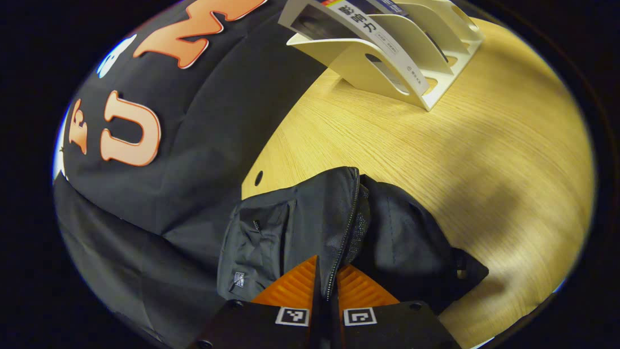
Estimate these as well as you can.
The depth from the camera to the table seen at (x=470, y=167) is 0.14m.
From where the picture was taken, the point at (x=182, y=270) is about 0.59m away.
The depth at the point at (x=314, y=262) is 0.12m.
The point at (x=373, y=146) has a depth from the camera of 0.27m.
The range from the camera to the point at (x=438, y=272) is 0.10m.
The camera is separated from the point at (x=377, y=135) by 0.27m.
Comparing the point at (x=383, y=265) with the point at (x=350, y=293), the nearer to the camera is the point at (x=350, y=293).
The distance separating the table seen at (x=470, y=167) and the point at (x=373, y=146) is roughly 0.15m.
